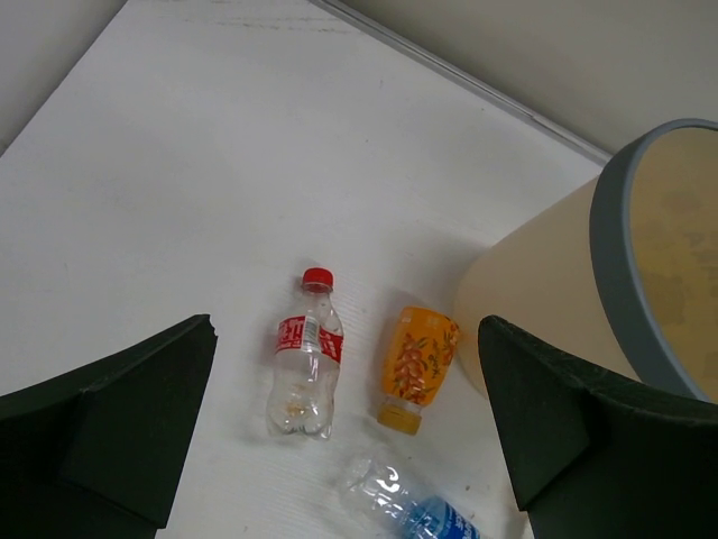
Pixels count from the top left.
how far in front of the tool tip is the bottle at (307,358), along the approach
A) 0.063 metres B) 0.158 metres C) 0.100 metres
C
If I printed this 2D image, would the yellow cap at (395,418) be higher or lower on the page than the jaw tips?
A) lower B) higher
A
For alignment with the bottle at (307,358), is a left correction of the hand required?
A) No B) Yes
B
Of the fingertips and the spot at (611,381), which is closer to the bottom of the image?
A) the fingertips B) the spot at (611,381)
B
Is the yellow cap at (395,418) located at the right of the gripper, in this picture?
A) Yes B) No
A
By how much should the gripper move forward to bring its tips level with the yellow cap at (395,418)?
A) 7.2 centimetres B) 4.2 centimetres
A
